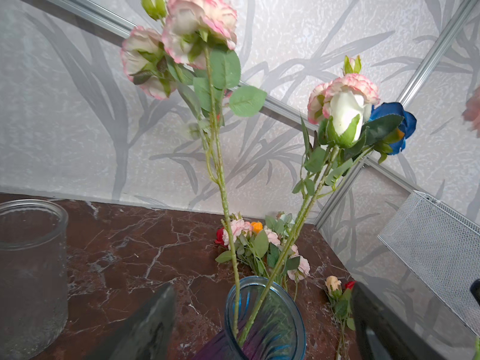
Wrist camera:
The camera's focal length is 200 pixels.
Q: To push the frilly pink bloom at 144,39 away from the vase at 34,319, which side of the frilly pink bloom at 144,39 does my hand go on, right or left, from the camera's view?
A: Left
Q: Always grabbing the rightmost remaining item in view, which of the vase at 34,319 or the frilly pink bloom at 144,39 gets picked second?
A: The vase
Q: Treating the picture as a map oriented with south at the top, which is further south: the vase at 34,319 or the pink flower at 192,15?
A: The pink flower
